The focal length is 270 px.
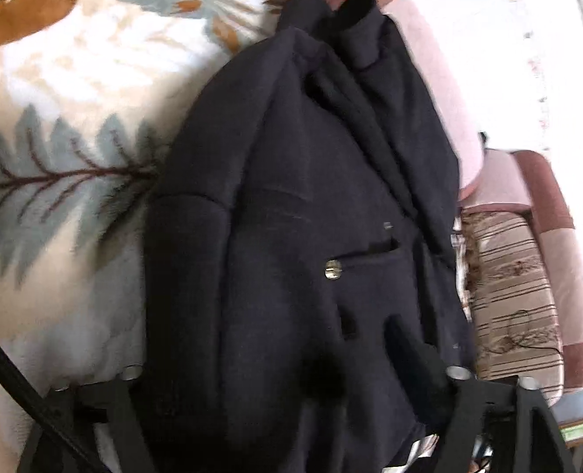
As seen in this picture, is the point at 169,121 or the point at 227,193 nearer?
the point at 227,193

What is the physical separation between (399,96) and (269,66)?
0.166 m

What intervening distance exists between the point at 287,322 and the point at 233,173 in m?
0.058

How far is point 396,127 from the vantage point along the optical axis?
0.784ft

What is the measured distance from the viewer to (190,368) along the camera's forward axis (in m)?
0.068

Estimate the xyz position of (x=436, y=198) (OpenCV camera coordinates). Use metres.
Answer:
(0.197, -0.052, 0.328)

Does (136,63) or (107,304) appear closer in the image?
(107,304)

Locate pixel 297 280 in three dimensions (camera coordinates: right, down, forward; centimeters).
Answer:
(0.2, 1.6, 9.9)

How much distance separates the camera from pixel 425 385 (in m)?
0.066

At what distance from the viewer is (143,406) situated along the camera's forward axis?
2.44 inches

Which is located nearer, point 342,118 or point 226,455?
point 226,455

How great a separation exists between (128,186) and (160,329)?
59 mm

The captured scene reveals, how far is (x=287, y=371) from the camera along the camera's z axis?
0.088 meters

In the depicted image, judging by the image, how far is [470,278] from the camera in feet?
2.518

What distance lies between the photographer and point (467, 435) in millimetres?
40

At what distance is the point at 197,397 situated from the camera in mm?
65

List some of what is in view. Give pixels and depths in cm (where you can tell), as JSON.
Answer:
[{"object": "leaf-patterned blanket", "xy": [57, 137]}, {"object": "pink sofa backrest", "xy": [439, 97], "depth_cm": 52.5}]

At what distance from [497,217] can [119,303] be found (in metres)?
1.105
